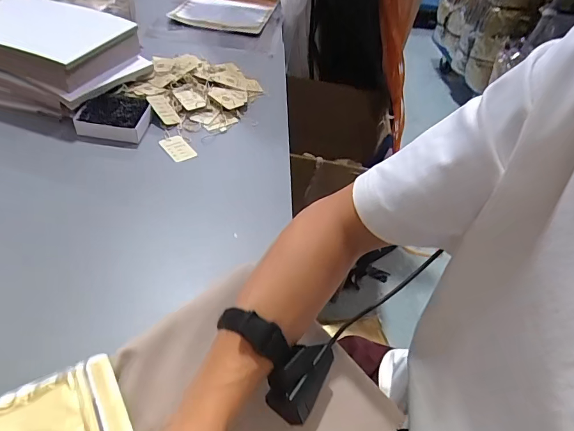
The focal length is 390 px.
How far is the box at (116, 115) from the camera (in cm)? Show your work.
Opposite edges: (77, 111), (149, 123)
True size ≈ 12.2 cm
Apparent size = √((149 - 77)² + (123 - 111)²) = 73 px
Depth = focal length · true size / apparent size = 390 · 12.2 / 73 = 65.2 cm
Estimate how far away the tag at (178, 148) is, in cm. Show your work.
Opposite edges: (159, 141), (197, 156)
True size ≈ 6.6 cm
Apparent size = √((197 - 159)² + (156 - 141)²) = 41 px
Depth = focal length · true size / apparent size = 390 · 6.6 / 41 = 62.8 cm
